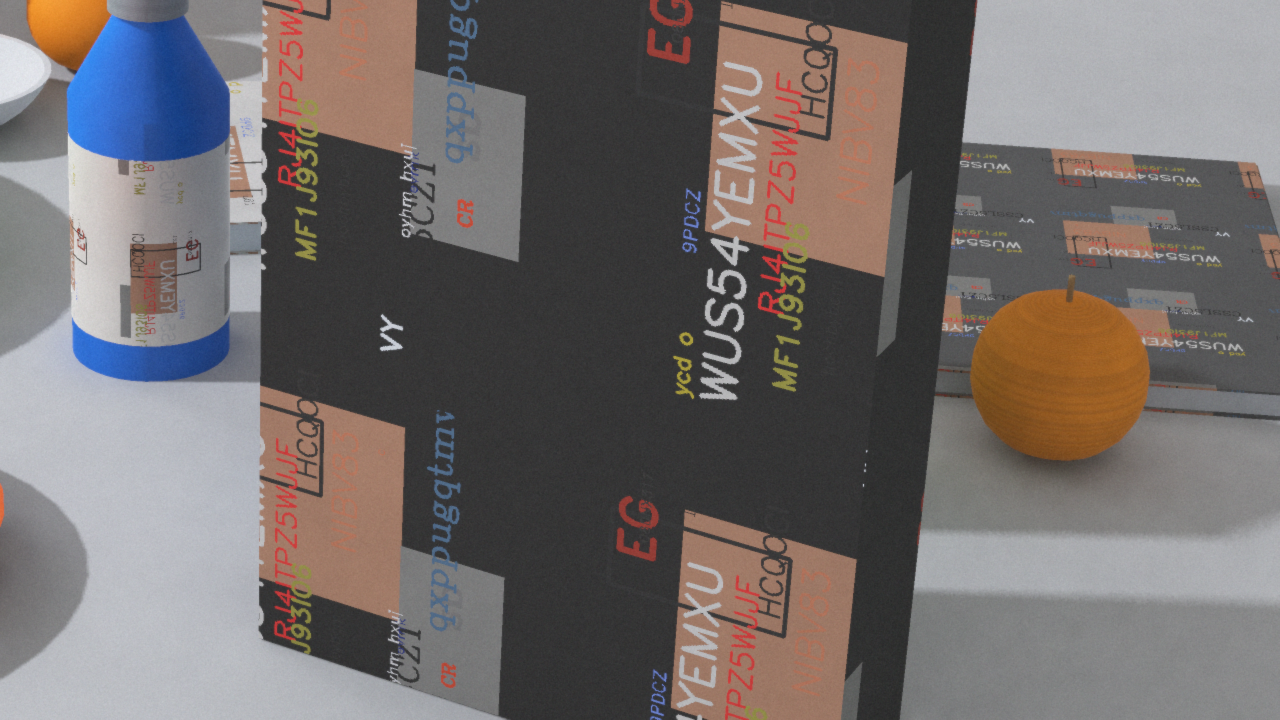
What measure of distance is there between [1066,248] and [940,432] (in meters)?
0.162

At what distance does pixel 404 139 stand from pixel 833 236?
0.140 metres

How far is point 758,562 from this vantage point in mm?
1002

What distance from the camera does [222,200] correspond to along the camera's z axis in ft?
4.117

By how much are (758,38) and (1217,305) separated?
1.546ft

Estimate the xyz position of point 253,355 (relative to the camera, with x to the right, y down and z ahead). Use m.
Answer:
(-0.150, -0.002, 1.291)

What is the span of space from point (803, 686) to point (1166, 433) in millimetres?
313

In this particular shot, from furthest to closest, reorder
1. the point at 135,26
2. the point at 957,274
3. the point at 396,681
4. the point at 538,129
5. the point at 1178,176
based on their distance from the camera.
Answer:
the point at 1178,176 > the point at 957,274 > the point at 135,26 > the point at 396,681 > the point at 538,129

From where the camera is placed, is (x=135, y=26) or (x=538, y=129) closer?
(x=538, y=129)

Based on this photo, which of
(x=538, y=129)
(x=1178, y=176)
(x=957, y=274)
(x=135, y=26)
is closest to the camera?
(x=538, y=129)

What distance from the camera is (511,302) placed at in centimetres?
100.6

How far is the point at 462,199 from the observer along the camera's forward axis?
1000 mm

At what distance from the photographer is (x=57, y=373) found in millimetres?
1268

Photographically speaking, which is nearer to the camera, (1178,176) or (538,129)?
(538,129)

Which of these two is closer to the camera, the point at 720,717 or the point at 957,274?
the point at 720,717

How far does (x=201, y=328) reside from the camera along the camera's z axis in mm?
1267

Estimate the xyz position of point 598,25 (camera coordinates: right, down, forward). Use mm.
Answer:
(-12, -96, 955)

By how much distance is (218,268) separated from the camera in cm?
126.4

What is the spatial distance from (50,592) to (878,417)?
12.43 inches

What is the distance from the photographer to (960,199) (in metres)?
1.435

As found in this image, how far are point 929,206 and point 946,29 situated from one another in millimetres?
55

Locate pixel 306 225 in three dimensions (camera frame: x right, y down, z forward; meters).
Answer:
(-0.103, -0.042, 1.030)

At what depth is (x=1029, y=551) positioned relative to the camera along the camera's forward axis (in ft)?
3.898
